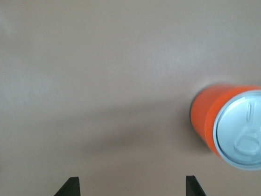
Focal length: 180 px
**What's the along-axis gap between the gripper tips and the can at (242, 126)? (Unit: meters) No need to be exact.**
0.20 m

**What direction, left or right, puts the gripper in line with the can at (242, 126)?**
right

